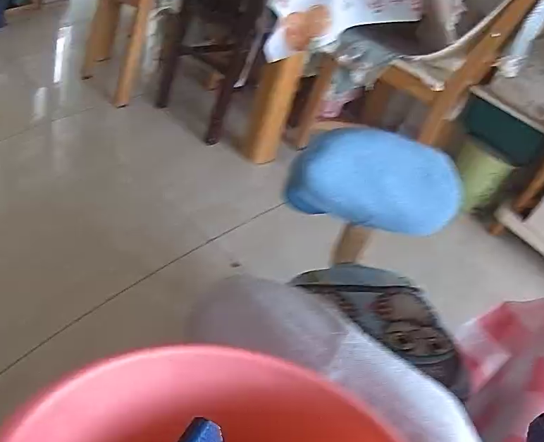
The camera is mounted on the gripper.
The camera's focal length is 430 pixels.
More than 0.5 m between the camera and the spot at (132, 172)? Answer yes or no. yes
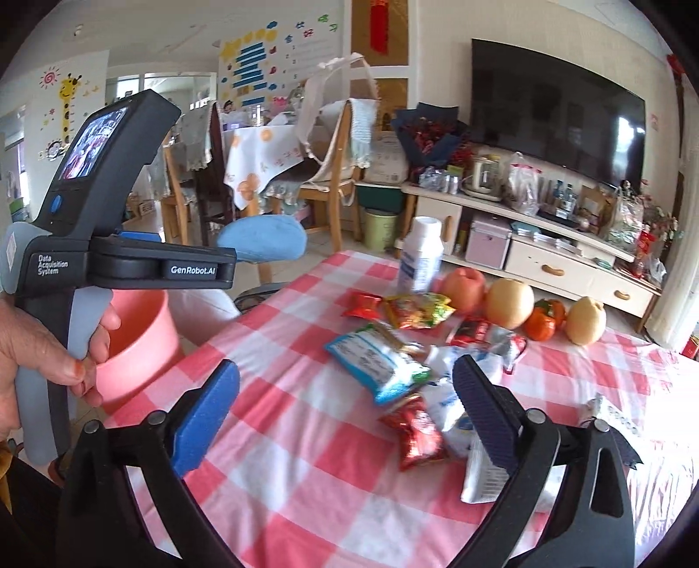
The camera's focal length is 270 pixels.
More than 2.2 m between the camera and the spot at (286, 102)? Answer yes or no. no
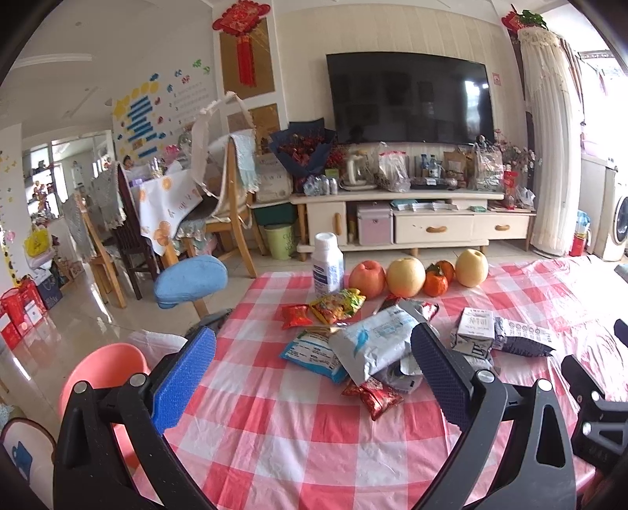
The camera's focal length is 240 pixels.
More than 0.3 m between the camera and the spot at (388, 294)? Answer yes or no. yes
